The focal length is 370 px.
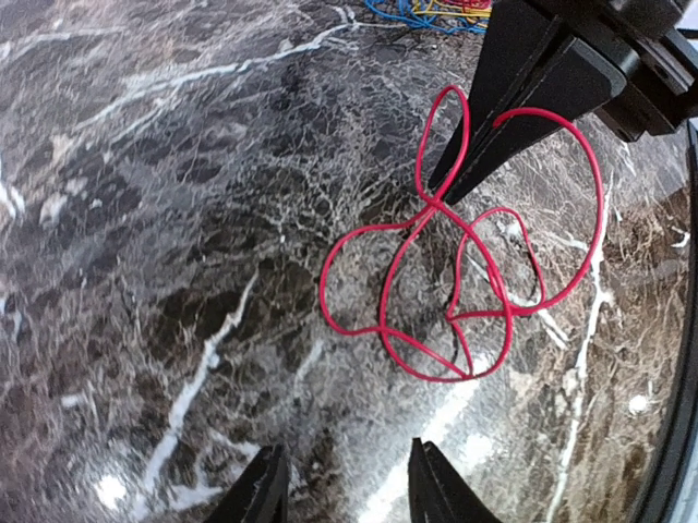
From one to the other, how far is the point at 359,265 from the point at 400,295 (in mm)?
21

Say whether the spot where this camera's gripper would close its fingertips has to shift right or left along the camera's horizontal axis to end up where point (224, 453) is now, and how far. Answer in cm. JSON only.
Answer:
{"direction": "left", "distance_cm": 4.3}

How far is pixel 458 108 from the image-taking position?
20.8cm

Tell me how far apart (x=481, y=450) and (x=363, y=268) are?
3.64 inches

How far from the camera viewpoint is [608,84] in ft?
0.260

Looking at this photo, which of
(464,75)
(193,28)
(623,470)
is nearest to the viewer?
(623,470)

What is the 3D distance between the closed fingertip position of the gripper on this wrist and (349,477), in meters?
0.038

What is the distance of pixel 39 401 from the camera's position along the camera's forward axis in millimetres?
102

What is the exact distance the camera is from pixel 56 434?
0.327ft

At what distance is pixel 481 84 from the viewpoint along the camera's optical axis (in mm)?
107

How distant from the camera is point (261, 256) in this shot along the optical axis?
5.70 inches

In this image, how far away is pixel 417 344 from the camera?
5.69 inches

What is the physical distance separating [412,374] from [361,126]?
0.122 meters

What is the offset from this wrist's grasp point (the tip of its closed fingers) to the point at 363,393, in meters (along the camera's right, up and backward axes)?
(0.006, 0.005, -0.042)

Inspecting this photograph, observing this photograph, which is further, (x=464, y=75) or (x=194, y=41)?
(x=464, y=75)

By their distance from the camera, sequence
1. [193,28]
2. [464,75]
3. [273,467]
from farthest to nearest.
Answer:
1. [464,75]
2. [193,28]
3. [273,467]

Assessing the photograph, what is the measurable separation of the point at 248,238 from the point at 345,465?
95 millimetres

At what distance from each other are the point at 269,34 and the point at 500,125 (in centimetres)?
16.1

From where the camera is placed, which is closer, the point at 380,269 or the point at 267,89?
the point at 380,269

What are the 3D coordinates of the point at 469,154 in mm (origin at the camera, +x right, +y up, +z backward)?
(45, 38, -122)

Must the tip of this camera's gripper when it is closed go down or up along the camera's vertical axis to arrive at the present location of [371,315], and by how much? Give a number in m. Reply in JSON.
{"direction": "up", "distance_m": 0.033}

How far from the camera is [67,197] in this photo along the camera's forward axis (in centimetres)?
13.2

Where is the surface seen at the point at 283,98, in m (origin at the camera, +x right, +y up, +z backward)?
(-0.029, 0.084, -0.178)

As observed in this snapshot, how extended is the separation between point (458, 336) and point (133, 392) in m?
0.130

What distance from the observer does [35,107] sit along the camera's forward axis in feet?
0.470

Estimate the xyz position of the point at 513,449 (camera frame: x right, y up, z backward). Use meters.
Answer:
(0.076, -0.082, -0.138)
